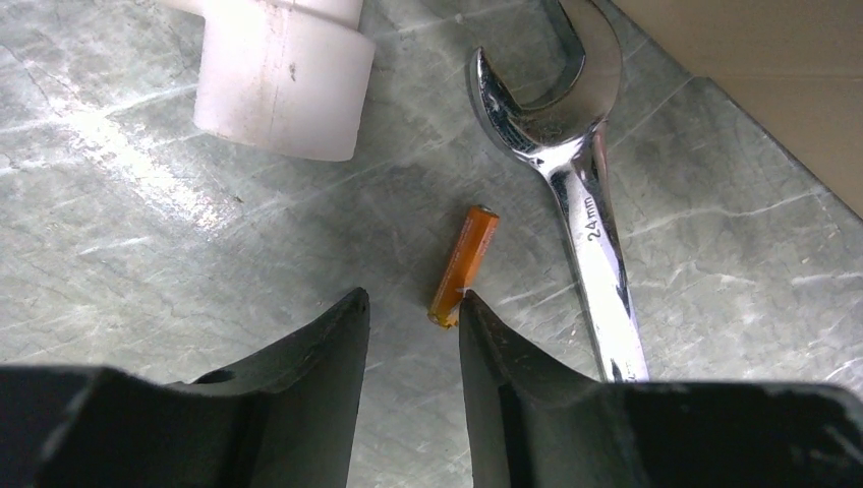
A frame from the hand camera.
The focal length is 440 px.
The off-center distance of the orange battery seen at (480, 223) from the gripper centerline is 22 millimetres to the right.
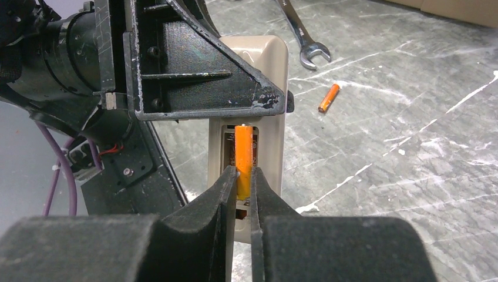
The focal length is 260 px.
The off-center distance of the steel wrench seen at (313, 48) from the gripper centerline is 96 millimetres to the right.
